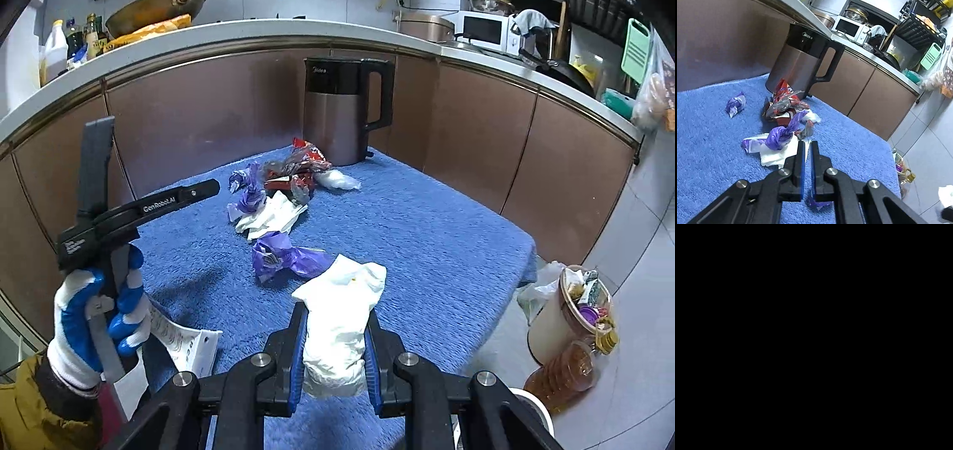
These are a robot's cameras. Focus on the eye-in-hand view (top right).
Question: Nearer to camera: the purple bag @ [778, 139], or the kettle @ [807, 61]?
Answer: The purple bag

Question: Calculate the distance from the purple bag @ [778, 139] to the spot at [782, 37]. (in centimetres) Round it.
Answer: 45 cm

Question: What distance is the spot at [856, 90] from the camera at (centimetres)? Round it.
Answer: 108 cm

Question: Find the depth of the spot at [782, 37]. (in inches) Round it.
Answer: 19 in

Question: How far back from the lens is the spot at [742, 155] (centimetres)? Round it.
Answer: 20 cm

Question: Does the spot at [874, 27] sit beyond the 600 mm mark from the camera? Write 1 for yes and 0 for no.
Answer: 1

